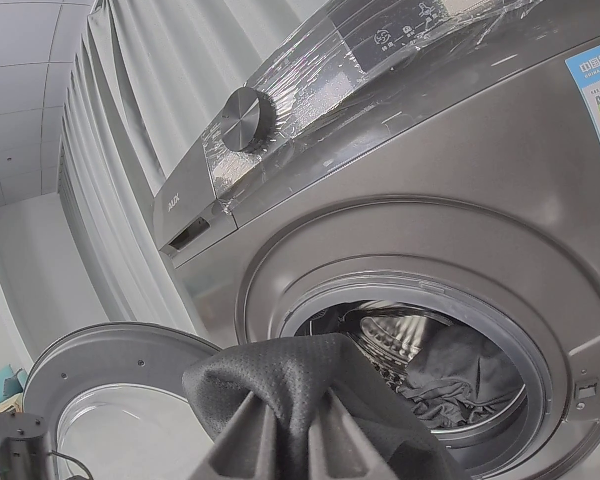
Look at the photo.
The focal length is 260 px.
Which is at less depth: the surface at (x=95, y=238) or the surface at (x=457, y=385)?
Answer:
surface at (x=457, y=385)
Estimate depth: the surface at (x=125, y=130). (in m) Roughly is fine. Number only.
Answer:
1.3
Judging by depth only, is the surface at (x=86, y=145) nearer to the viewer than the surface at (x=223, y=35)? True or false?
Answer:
false
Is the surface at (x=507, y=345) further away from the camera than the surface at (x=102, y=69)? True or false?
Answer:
false
